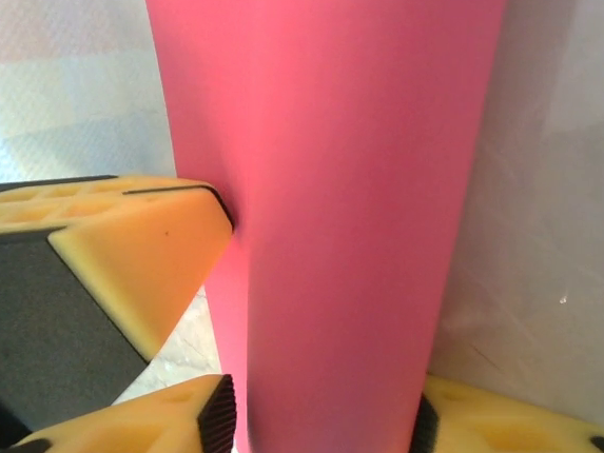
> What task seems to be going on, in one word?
Folding
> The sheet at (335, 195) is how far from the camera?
I'd estimate 6.1 centimeters.
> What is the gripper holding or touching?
The gripper appears to be holding a pinkish-red sheet between its fingers.
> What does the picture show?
A close-up of a yellow and black gripper at a curved, pinkish-red sheet, with a pale checked cloth to the left and a greyish surface to the right.
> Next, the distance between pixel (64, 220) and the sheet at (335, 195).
Roughly 6.1 centimeters.
